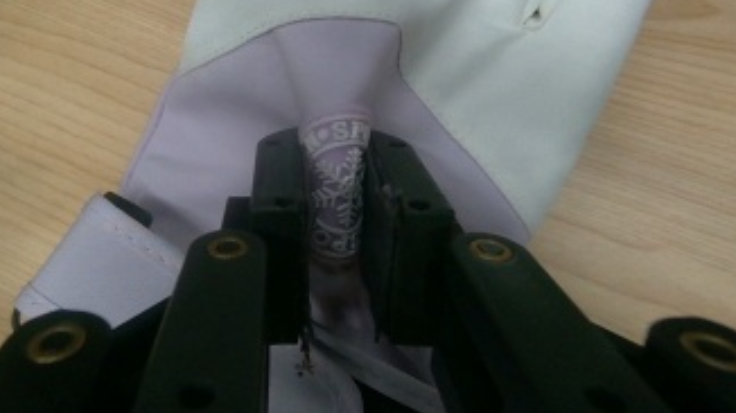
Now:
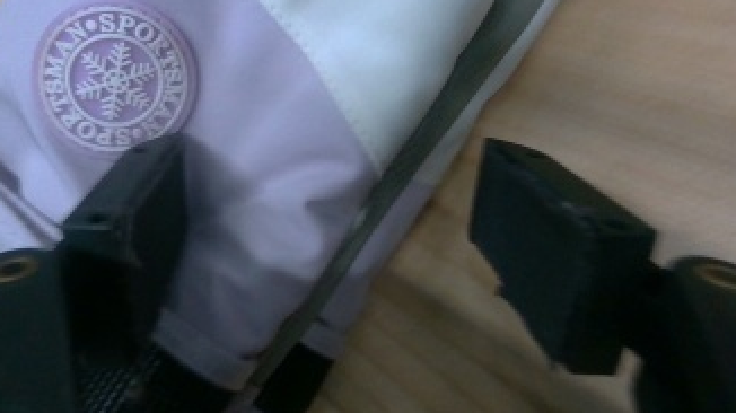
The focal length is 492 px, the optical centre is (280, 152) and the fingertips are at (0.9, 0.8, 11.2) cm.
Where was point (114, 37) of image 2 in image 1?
[347, 144]
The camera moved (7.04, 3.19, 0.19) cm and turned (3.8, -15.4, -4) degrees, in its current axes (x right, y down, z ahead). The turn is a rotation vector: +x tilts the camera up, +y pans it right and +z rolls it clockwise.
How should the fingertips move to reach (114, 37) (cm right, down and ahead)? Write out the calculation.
Same point in image 1: (347, 144)
Lens distortion: small
Corrected for the turn = (347, 144) rotated by (-3.8, 15.4, 4) degrees = (490, 187)
Disparity in x = 490 − 114 = 376 px
Pixels from centre = 490 − 280 = 210 px
Depth = (focal length × move right − pixels from centre × move ahead) / disparity = (492 × 7.04 − 210 × 0.19) / 376 = (3463.68 − 39.9) / 376 = 3423.78 / 376 = 9.1 cm
Right of the camera = (x − centre x) × depth / focal length = (114 − 280) × 9.1 / 492 = -3.1 cm
Down from the camera = (y − centre y) × depth / focal length = (37 − 152) × 9.1 / 492 = -2.1 cm
From the fingertips = (right, down, depth) − fingertips = (-3.1, -2.1, 9.1) − (0.9, 0.8, 11.2) = (-4.0, -2.9, -2.1) cm
Between the fingers? no
